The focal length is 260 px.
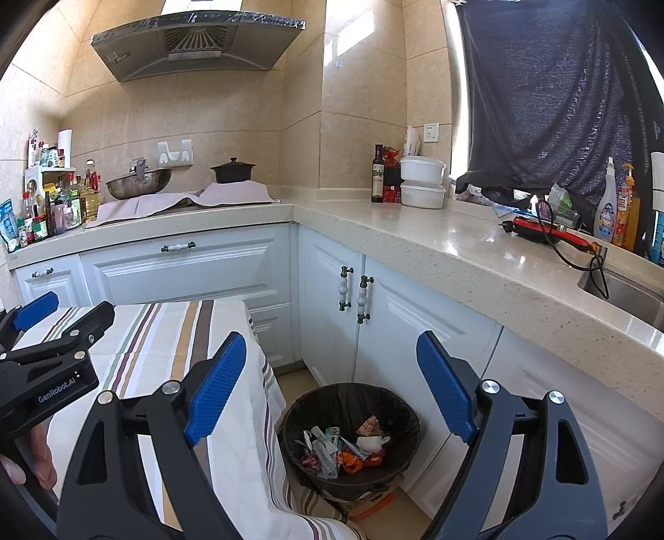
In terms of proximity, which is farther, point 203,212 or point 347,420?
point 203,212

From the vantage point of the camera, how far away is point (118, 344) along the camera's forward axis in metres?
0.351

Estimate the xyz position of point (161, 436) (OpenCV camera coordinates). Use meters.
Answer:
(-0.049, 0.048, 0.049)

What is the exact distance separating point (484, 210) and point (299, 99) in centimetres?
93.2

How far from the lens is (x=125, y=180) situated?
688 mm

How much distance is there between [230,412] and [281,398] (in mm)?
218

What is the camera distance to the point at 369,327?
0.595 m

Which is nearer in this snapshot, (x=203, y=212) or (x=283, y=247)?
(x=203, y=212)

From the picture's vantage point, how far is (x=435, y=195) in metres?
0.865

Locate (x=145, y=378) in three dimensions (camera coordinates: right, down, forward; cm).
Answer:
(-29.3, 17.2, 29.3)

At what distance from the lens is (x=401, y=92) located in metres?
0.976

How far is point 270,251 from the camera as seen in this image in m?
0.881

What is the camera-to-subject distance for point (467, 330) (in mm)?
346

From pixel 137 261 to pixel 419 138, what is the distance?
1215 mm

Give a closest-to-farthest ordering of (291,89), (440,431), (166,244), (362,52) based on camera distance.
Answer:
1. (440,431)
2. (166,244)
3. (362,52)
4. (291,89)

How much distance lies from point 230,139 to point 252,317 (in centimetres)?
92.1

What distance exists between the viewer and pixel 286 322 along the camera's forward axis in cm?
100.9
